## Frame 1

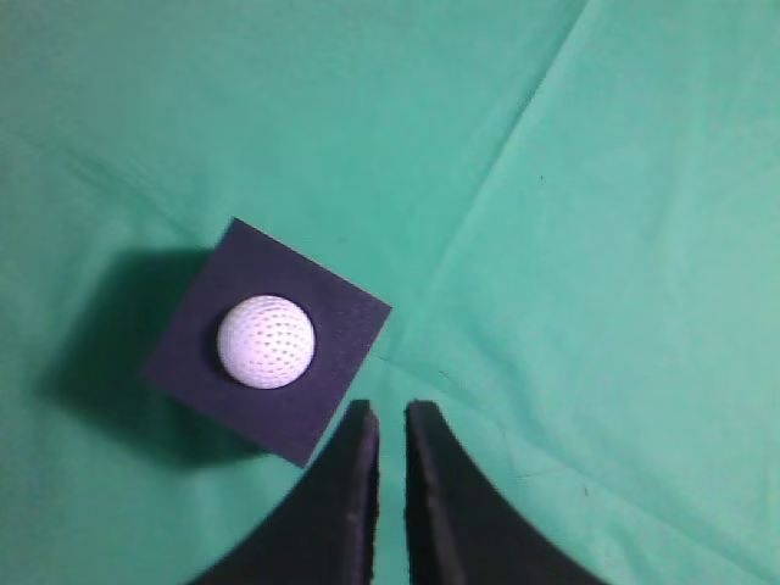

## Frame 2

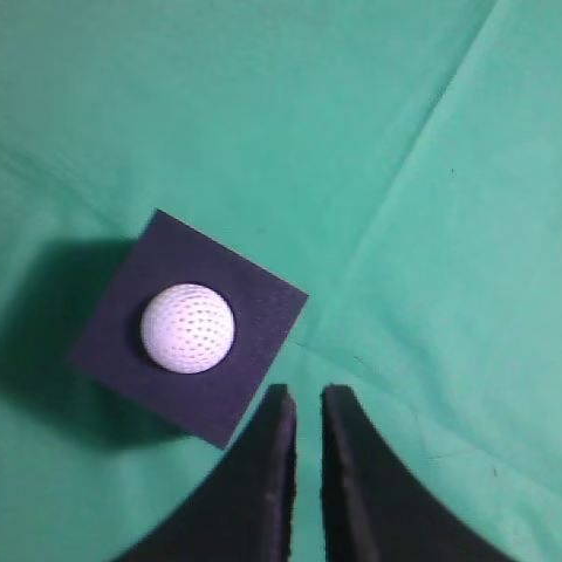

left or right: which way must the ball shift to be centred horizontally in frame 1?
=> right
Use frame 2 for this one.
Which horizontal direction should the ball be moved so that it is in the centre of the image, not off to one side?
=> right
